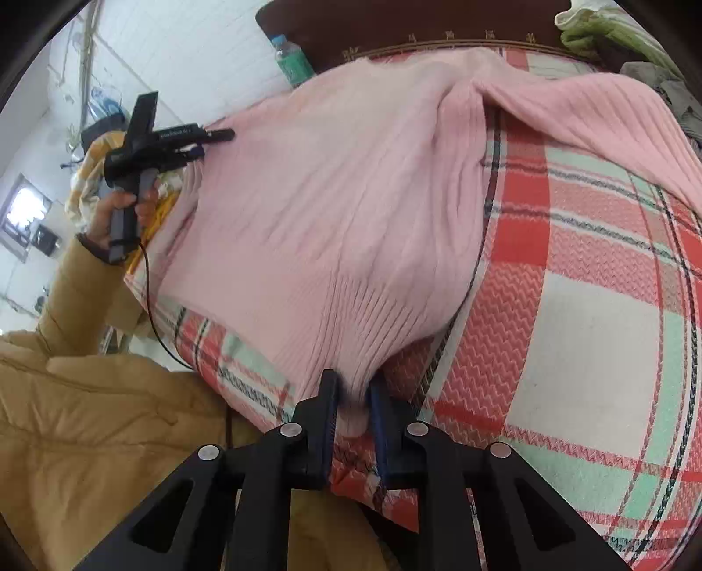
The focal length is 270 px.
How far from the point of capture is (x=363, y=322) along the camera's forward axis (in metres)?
0.12

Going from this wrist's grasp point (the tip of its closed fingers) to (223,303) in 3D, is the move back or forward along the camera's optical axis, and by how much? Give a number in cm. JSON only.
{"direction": "forward", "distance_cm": 8.1}

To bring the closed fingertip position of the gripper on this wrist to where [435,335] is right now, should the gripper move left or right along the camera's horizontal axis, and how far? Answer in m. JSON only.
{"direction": "right", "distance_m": 0.039}

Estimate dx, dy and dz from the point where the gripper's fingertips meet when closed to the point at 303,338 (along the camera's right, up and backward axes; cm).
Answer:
(-3.0, 1.8, -2.8)

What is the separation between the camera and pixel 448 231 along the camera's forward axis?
13.5cm

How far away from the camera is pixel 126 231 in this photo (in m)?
0.24

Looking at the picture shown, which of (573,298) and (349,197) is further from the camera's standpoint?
(349,197)

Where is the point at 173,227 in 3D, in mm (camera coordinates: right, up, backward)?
(-271, 121, -332)

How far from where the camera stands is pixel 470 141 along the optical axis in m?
0.16

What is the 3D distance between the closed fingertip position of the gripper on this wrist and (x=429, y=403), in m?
0.04

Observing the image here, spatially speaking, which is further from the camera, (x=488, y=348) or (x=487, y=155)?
(x=487, y=155)

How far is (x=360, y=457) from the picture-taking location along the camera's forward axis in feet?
0.39

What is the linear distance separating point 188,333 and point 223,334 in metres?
0.06

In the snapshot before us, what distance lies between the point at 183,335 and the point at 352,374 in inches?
7.86

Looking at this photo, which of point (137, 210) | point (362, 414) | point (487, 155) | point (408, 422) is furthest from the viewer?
point (137, 210)

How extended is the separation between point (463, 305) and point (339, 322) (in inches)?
2.45

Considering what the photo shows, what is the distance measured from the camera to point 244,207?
0.798 ft

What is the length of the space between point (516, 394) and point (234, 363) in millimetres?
178

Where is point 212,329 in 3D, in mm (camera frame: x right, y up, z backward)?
(-118, -18, -207)

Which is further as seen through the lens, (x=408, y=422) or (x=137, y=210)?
(x=137, y=210)

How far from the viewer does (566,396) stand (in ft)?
0.29

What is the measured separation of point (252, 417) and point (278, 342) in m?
0.06

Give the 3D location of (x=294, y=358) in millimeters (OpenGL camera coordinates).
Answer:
(-34, -30, -155)

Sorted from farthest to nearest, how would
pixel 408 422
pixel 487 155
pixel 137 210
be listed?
pixel 137 210 → pixel 487 155 → pixel 408 422

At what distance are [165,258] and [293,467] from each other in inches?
14.97

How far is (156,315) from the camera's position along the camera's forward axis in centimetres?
28.4

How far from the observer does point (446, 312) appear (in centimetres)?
12.3
